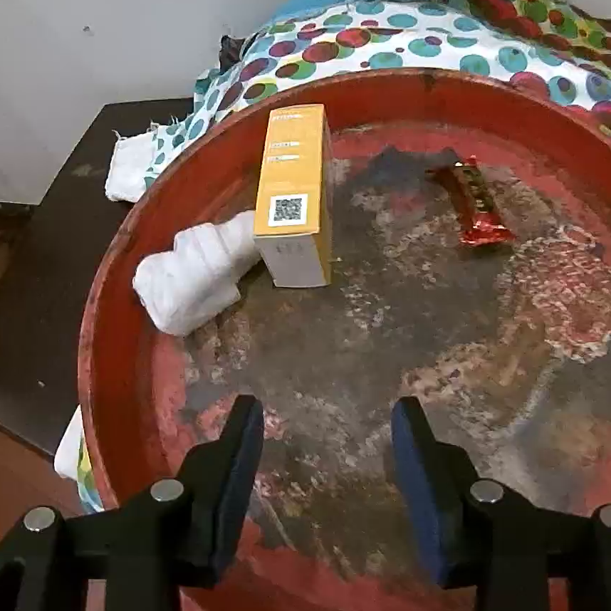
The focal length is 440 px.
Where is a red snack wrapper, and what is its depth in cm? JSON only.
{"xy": [481, 227], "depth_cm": 21.4}
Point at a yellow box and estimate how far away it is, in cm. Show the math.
Location: (291, 211)
Endpoints: (258, 195), (326, 195)
Apparent size = 326 − 258 = 68 px
Real size ≈ 3.2 cm
Distance = focal length × real size / apparent size = 440 × 3.2 / 68 = 20.7 cm
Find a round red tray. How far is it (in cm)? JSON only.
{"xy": [568, 356], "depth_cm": 19.4}
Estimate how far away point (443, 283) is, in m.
0.222
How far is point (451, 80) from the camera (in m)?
0.242
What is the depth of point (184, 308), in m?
0.197
